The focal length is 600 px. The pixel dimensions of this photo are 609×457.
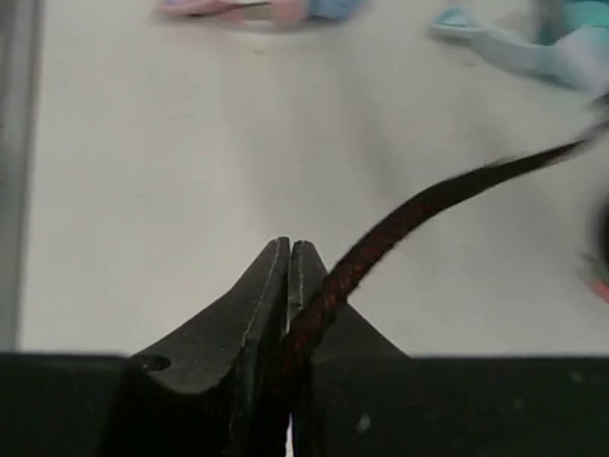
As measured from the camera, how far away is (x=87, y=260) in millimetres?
459

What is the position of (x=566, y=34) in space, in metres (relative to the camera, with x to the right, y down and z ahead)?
(0.251, -0.186, 0.555)

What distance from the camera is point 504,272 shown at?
49.1 centimetres

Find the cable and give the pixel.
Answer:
(468, 188)

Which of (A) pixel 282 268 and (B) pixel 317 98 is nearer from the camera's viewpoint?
(A) pixel 282 268

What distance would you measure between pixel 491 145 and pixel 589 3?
0.570 ft

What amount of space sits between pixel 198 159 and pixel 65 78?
152 mm

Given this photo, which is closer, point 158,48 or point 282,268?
point 282,268

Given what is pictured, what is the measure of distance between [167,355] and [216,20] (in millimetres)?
572

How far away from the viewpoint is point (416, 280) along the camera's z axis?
0.48 metres

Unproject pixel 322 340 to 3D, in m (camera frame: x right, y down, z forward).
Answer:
(0.003, 0.016, 0.086)

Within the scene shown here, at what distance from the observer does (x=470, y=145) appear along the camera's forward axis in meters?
0.55

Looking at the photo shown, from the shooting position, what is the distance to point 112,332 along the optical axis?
435 millimetres

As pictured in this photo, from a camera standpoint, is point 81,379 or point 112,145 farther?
point 112,145

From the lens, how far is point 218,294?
18.00 inches

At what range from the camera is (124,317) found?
0.44m

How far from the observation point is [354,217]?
50.3 centimetres

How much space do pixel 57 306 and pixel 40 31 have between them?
290 millimetres
